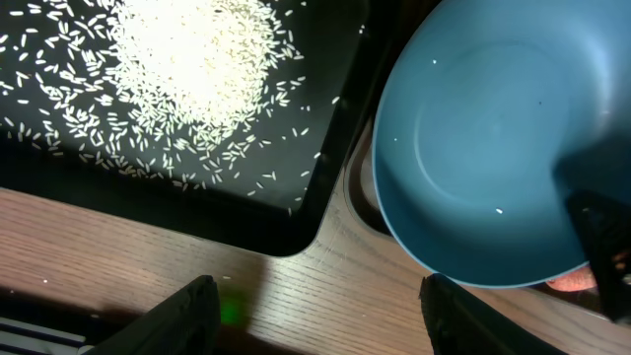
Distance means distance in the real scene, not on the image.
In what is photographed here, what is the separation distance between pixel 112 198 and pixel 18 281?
0.402 feet

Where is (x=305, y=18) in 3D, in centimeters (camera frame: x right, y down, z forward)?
(-0.8, -10.1, 20.1)

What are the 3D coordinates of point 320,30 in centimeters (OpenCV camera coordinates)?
(0.2, -9.5, 20.4)

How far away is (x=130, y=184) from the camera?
0.227 meters

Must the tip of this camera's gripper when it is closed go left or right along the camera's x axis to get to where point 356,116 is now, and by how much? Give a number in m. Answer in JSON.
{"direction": "right", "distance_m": 0.027}

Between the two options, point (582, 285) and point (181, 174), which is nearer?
point (181, 174)

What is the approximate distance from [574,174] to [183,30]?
0.965 ft

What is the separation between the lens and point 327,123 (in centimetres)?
22.4

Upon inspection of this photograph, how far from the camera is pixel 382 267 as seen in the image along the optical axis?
0.266 m

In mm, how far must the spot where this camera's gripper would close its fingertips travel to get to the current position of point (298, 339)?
221

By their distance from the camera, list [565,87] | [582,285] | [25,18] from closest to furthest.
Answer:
[25,18]
[565,87]
[582,285]

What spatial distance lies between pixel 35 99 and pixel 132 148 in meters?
0.065

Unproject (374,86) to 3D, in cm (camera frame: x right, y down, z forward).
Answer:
(3.7, -6.0, 21.0)

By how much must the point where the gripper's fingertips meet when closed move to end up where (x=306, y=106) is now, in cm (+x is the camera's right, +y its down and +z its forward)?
(-0.7, -8.2, 12.3)

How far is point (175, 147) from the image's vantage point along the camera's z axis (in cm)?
22.1

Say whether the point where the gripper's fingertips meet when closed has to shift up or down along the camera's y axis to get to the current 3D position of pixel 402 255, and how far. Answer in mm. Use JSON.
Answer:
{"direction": "down", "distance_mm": 30}

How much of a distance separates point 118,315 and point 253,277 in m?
0.120

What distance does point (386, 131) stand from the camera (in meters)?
0.207

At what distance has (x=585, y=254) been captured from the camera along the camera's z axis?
20.4 centimetres

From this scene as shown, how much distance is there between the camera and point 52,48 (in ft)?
0.649

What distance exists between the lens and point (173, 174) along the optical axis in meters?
0.227

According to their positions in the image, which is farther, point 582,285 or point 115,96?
point 582,285

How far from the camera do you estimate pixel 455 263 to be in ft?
0.726

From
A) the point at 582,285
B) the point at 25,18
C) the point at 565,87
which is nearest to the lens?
the point at 25,18

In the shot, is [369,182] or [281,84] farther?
[369,182]

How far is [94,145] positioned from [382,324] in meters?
0.270

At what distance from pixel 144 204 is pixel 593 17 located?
0.327 meters
